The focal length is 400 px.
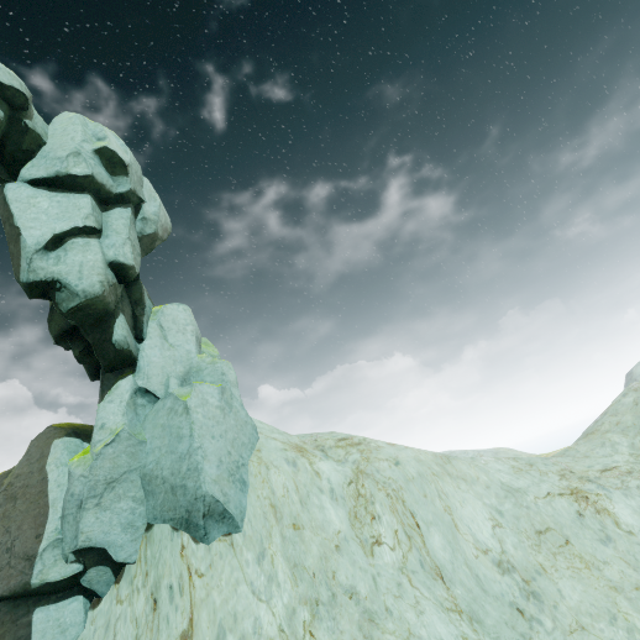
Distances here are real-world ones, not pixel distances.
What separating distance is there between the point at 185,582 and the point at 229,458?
4.50 metres

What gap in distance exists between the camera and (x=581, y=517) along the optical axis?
51.6 ft

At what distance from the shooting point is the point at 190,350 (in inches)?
802

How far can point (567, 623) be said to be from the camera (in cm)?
1293

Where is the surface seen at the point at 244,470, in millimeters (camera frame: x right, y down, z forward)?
(-3291, 6531, 17099)

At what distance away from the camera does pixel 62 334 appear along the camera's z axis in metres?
17.7

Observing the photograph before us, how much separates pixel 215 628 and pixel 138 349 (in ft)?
38.5

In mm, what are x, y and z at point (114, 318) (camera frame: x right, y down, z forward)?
(-9079, -51, 17629)

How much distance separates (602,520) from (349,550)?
33.5ft

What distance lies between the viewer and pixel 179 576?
14.6 metres

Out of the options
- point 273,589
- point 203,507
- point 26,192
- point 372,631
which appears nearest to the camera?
point 372,631

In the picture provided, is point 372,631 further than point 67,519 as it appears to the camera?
No

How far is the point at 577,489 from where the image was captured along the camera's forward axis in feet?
55.0

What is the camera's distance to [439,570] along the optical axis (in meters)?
14.5

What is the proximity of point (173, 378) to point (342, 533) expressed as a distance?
10.2 m

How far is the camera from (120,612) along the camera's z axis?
48.7 ft

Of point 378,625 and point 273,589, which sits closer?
point 378,625

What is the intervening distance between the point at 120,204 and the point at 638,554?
25.8m

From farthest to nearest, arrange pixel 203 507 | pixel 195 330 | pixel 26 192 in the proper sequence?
pixel 195 330 → pixel 26 192 → pixel 203 507

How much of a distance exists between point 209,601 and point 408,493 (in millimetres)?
8566

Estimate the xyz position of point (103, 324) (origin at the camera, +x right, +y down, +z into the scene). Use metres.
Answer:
(-9.48, 0.22, 17.46)

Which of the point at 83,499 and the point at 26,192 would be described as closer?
the point at 83,499

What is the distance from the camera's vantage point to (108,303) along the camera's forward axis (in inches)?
665
